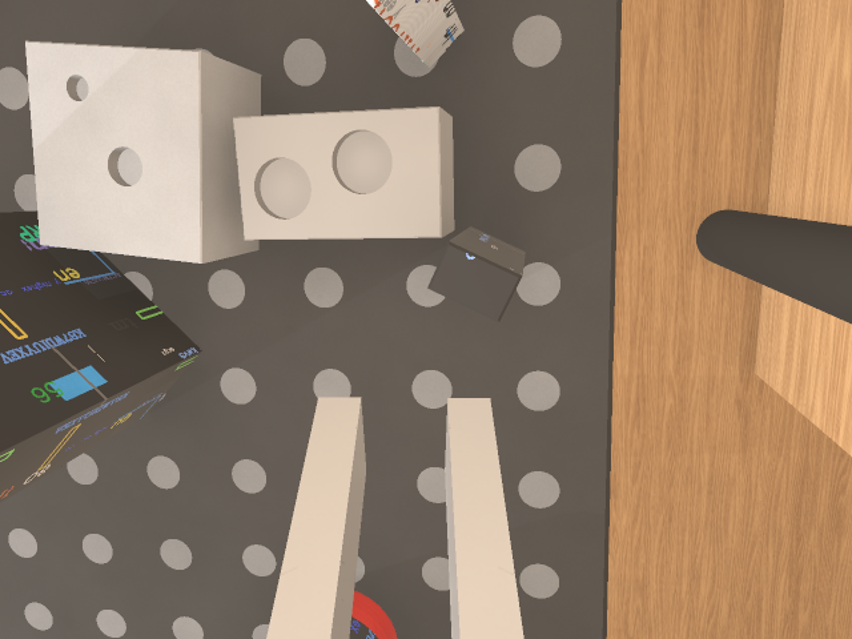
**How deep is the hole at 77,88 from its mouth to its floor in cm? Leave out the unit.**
0.5

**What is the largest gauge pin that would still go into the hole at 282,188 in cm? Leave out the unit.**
2.1

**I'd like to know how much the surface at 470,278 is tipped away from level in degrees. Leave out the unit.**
0

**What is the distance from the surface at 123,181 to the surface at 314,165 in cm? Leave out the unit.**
6.7

